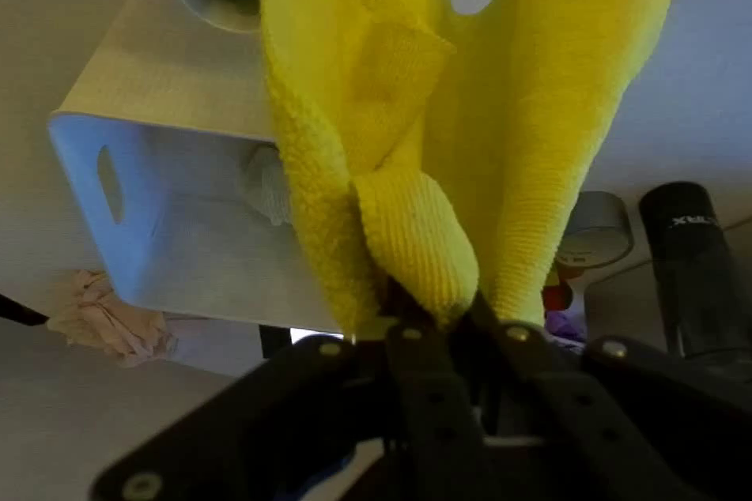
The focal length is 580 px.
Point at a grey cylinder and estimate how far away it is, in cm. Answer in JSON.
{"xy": [596, 228], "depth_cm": 64.3}
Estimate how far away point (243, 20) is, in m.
0.393
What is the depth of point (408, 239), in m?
0.141
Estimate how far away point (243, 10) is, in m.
0.397
